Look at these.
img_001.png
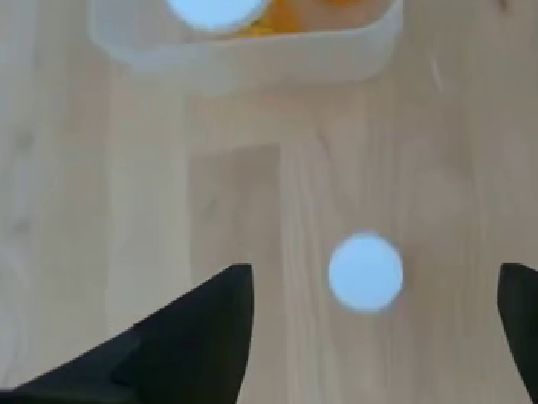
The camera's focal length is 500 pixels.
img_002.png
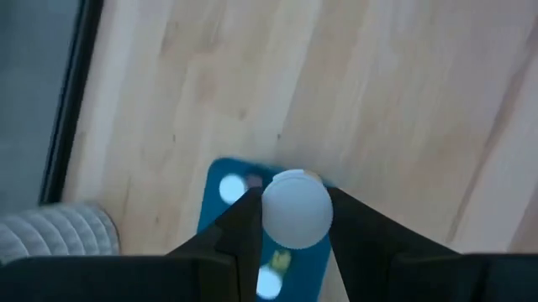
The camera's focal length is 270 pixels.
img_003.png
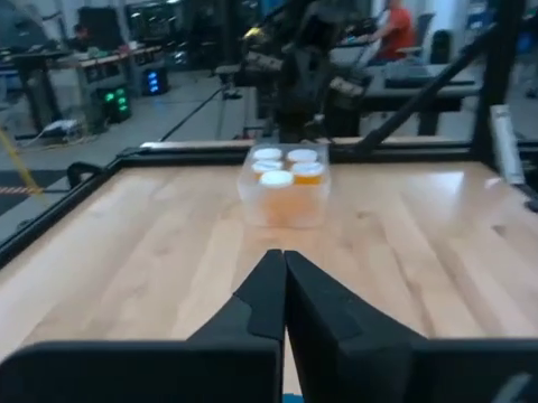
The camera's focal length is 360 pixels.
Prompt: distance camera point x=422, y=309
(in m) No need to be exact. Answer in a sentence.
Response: Point x=422, y=309 sits 0.35 m from the camera.

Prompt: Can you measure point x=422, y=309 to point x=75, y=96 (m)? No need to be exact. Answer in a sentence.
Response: From point x=422, y=309 to point x=75, y=96 it is 4.49 m.

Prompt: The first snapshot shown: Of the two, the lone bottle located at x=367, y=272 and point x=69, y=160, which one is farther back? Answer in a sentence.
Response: Given the lone bottle located at x=367, y=272 and point x=69, y=160, the farther one from the lens is point x=69, y=160.

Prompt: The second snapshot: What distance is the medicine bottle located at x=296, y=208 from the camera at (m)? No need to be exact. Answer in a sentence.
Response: The distance from the camera to the medicine bottle located at x=296, y=208 is 0.10 m.

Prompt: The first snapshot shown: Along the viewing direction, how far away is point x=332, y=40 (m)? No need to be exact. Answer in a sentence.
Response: Point x=332, y=40 appears at a camera distance of 0.18 m.

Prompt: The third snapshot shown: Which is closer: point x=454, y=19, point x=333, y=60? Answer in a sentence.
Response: Measured from the camera, the closer of point x=454, y=19 and point x=333, y=60 is point x=333, y=60.

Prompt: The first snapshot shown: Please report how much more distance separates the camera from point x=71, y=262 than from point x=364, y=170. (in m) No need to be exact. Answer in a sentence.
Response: The range offset of point x=71, y=262 beyond point x=364, y=170 is 0.04 m.

